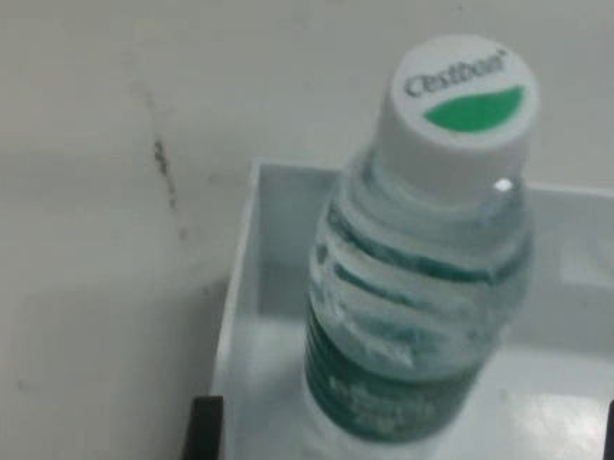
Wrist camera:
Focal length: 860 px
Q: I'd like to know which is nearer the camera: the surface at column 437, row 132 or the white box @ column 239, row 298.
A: The surface at column 437, row 132
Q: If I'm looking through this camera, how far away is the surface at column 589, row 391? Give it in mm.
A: 354mm
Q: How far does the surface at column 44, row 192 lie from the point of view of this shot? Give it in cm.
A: 39.5cm
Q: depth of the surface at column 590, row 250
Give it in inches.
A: 13.8in
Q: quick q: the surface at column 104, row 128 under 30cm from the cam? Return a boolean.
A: False
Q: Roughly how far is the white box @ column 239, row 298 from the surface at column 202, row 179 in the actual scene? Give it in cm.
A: 10.6cm
